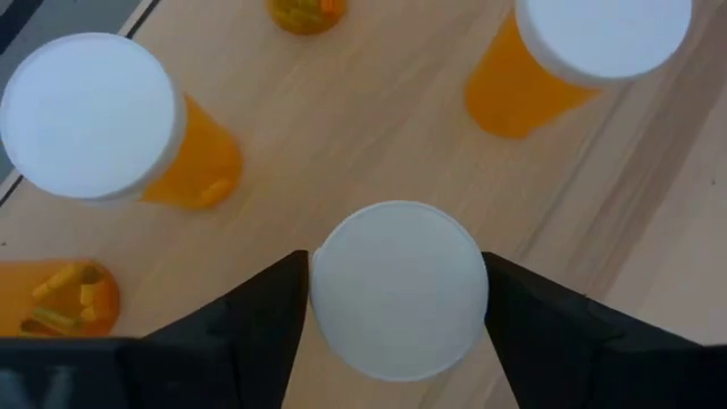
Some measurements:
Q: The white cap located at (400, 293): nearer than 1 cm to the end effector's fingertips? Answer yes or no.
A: No.
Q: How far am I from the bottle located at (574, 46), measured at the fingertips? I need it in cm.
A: 7.7
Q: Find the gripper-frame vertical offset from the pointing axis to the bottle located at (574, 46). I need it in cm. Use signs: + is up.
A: 6.3
